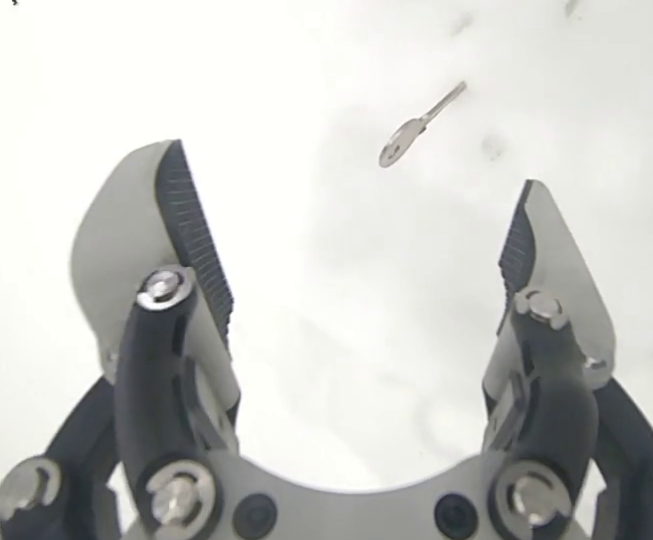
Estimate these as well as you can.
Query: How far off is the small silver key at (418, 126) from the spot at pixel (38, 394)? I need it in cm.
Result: roughly 30.9 centimeters
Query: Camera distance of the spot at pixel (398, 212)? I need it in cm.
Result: roughly 17.8 centimeters
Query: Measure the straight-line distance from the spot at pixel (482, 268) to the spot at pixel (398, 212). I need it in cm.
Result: roughly 3.7 centimeters
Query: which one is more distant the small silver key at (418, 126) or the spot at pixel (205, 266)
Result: the small silver key at (418, 126)
